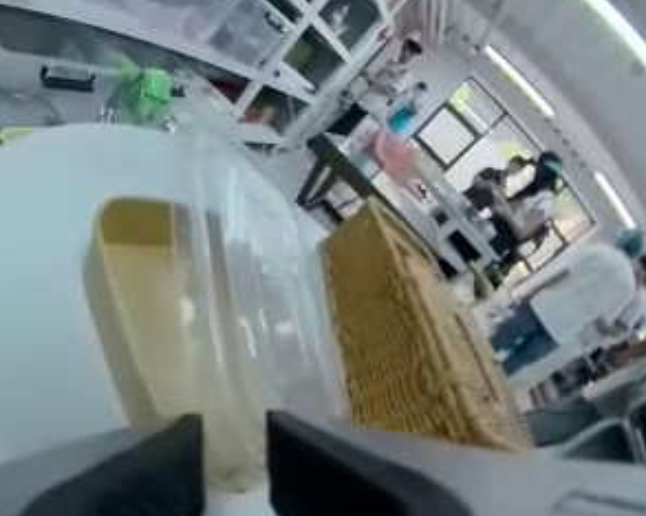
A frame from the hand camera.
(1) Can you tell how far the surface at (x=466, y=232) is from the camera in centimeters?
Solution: 207.9 centimetres.
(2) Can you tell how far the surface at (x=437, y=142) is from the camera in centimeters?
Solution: 517.7 centimetres.
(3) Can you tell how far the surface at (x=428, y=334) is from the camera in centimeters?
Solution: 25.2 centimetres.
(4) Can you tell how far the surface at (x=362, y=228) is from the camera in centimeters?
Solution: 39.5 centimetres.
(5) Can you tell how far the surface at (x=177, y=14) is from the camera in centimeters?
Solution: 90.4 centimetres.
